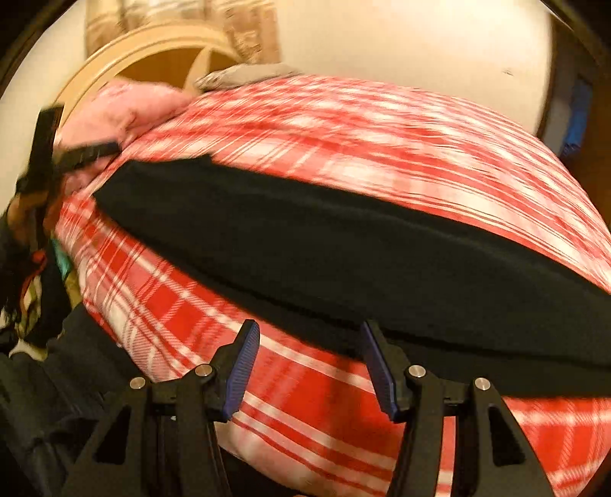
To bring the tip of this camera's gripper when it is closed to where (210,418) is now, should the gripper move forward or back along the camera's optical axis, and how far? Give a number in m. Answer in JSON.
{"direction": "back", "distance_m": 0.071}

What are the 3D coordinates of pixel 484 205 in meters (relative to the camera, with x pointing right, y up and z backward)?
(0.225, 0.073, -0.230)

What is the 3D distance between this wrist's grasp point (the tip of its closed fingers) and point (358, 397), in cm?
5.2

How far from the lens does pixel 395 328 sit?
0.457ft

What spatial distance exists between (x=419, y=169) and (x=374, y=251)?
0.678 feet

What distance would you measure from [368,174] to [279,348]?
247 millimetres

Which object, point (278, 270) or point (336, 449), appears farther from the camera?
point (278, 270)

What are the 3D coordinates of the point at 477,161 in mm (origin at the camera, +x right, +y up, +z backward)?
(321, 191, -327)

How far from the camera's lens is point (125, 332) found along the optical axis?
182mm

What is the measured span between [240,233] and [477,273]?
0.699 feet

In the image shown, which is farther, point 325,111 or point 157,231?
point 325,111

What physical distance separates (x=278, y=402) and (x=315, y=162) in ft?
0.989

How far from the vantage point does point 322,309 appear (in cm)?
15.9

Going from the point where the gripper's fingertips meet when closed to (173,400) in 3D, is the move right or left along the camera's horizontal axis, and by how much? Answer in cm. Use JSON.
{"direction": "left", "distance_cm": 4.7}

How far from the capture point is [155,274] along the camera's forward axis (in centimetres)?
21.1

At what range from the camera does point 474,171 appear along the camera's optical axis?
302 mm

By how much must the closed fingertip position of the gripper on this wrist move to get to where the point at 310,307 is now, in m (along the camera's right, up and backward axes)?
(0.001, 0.006, -0.032)

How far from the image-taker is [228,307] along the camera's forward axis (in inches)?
7.08

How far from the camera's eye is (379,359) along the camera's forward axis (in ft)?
0.277

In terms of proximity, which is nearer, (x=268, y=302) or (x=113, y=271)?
(x=268, y=302)

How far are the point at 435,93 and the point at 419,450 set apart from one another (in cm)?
151.7

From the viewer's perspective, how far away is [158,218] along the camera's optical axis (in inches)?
9.74

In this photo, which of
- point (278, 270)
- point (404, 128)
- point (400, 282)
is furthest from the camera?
point (404, 128)

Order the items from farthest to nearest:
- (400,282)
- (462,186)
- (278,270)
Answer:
(462,186) → (278,270) → (400,282)

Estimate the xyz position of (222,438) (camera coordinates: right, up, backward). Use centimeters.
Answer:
(-5.9, -12.2, -12.2)

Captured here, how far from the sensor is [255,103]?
1.990 feet

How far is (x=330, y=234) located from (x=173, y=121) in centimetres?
79.6
